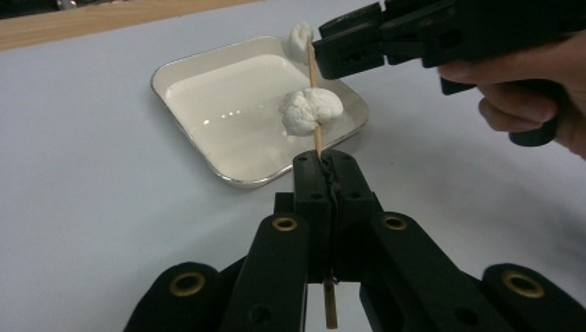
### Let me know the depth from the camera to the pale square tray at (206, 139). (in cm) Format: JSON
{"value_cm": 24.3}

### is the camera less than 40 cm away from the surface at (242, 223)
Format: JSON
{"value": true}

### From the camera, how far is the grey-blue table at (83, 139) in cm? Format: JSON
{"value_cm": 22.8}

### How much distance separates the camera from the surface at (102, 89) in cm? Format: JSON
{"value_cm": 26.2}

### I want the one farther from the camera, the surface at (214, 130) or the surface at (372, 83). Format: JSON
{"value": "surface at (372, 83)"}

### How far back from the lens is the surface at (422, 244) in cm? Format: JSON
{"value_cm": 6.2}

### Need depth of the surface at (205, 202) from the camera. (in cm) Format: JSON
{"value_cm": 21.0}

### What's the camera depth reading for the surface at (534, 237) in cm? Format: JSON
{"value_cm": 23.2}

